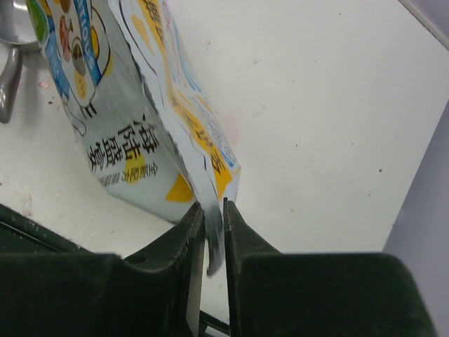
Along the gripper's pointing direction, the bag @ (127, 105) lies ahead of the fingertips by 6.5 centimeters.
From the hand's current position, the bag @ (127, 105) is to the left.
